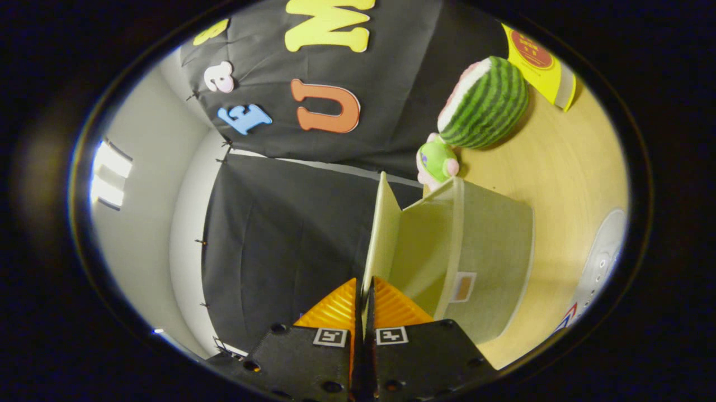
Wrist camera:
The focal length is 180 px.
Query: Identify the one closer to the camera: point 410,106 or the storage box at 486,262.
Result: The storage box at 486,262
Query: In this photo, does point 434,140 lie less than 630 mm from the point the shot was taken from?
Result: Yes
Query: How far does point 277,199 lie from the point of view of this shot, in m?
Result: About 0.988 m
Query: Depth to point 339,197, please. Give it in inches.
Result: About 39.3 in
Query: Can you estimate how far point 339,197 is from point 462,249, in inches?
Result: About 34.8 in
